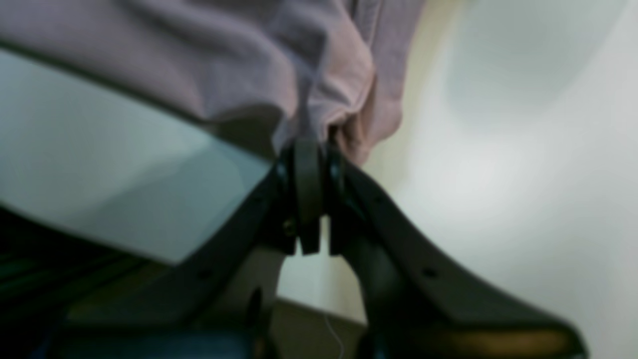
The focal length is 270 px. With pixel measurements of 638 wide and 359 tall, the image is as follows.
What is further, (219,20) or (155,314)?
(219,20)

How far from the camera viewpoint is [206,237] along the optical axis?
0.500 feet

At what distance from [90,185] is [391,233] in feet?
0.531

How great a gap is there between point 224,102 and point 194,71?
0.076ft

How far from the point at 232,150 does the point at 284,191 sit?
7.5 cm

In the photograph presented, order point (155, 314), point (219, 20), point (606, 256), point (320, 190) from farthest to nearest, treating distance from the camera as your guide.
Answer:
point (606, 256)
point (219, 20)
point (320, 190)
point (155, 314)

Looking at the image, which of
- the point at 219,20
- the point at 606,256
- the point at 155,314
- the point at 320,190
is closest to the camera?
the point at 155,314

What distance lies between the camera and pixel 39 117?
0.470ft

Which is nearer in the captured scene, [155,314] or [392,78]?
[155,314]

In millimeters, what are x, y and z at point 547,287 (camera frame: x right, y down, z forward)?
(145, 69, 173)

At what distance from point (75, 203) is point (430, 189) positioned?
0.198 m

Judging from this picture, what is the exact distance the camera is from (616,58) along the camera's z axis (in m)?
0.180

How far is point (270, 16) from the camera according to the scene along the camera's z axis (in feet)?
0.433

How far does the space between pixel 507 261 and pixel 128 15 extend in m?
0.251

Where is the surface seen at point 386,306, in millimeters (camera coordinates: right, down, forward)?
(17, 32, 70)

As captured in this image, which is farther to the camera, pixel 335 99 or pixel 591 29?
pixel 591 29

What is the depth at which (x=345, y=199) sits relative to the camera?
8.9cm

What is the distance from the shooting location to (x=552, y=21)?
0.174 m

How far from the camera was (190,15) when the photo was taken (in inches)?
5.12

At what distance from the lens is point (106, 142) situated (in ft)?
0.484

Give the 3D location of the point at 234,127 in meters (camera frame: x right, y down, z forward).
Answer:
(-0.048, -0.030, 0.153)

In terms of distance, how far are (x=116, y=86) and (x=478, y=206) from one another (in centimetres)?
21.7

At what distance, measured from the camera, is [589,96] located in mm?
176
